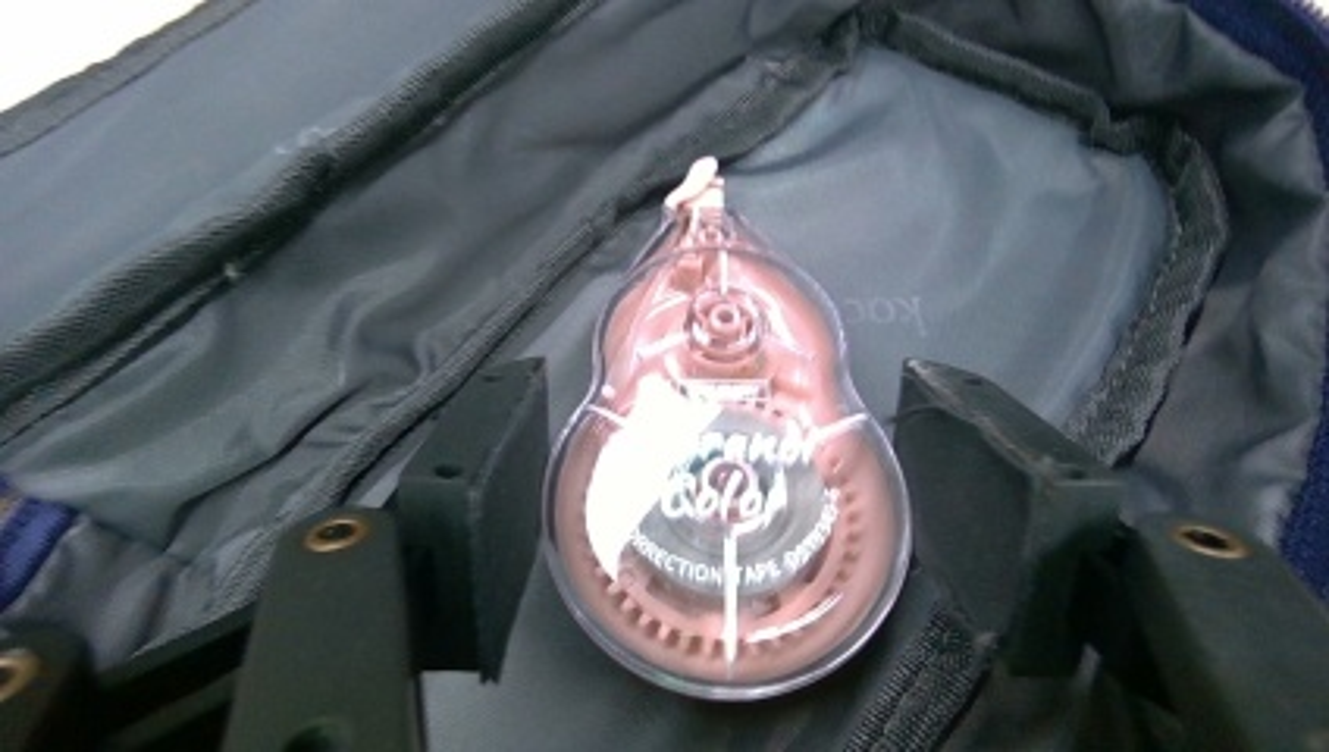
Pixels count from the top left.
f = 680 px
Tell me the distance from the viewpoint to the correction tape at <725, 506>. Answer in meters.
about 0.078 m

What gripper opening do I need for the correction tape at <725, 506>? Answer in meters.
about 0.043 m

